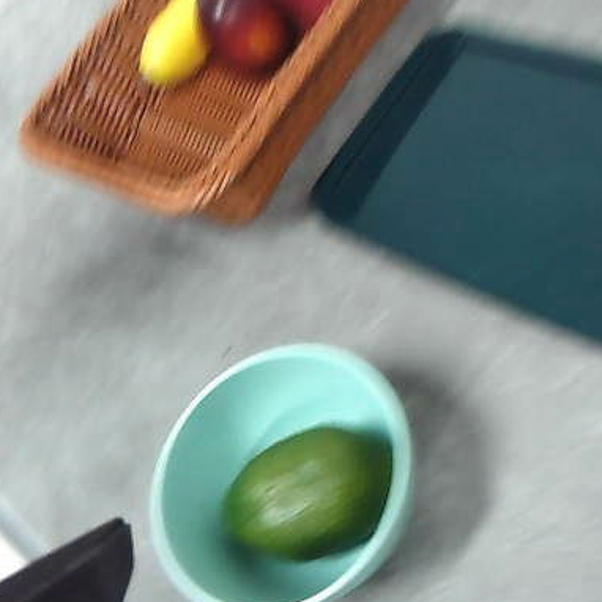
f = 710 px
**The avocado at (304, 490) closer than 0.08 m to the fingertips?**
No

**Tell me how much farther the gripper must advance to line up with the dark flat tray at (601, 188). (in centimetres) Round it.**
About 28 cm.

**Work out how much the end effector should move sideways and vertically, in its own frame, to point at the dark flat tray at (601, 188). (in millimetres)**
Move the gripper 109 mm to the right and 25 mm up.

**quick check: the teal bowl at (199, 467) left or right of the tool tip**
Going by the photo, left.

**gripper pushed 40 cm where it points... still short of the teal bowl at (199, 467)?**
No

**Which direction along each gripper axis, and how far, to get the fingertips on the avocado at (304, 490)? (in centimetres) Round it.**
The fingertips will meet the avocado at (304, 490) after a gripper-frame move of 4 cm to the left, 8 cm down and 15 cm forward.

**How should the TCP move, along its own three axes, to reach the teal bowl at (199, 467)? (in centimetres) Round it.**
Using the gripper's own axes, the move from the fingertips to the teal bowl at (199, 467) is 9 cm to the left, 9 cm down and 19 cm forward.

